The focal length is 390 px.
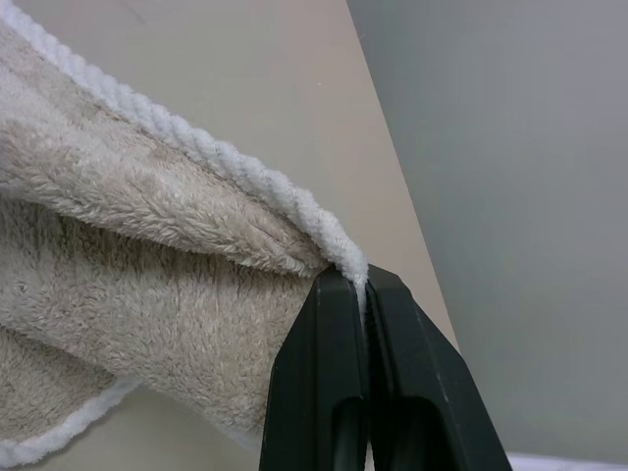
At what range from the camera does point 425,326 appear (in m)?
0.071

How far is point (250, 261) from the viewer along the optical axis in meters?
0.088

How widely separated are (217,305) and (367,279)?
0.037 metres

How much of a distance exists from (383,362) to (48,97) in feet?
0.364

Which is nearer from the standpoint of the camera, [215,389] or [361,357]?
[361,357]

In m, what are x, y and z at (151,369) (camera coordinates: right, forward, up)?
(-0.038, 0.093, -0.032)

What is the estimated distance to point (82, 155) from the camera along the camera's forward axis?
7.8cm

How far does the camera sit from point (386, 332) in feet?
0.228

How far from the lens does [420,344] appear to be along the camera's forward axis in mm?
67

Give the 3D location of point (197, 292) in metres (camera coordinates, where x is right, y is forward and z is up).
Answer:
(-0.027, 0.094, -0.014)

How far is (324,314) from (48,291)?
0.226 feet

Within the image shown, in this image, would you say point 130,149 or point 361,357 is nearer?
point 361,357

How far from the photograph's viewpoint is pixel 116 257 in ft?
0.310

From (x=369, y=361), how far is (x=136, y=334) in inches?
2.22

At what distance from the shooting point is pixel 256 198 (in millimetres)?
92

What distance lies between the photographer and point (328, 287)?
77mm

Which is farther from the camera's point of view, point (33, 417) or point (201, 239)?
point (33, 417)

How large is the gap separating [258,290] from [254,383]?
22 millimetres

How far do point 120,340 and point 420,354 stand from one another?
71 millimetres

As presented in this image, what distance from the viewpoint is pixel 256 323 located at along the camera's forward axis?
0.094 meters

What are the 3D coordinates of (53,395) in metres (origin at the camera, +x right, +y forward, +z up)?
(-0.080, 0.121, -0.051)
